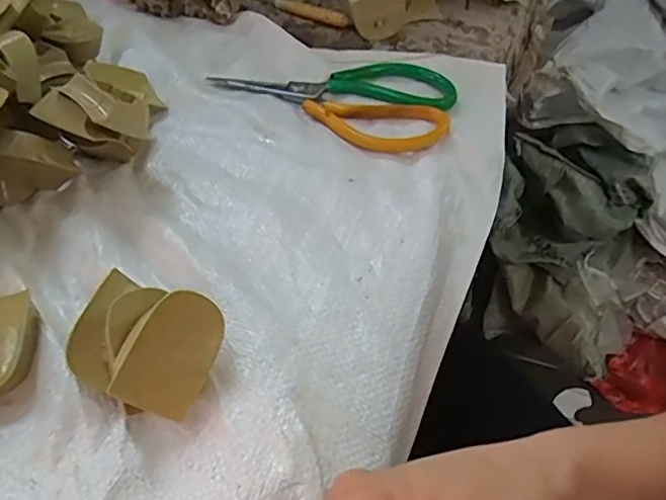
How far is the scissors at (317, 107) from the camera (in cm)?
45.8
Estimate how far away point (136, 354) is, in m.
0.27
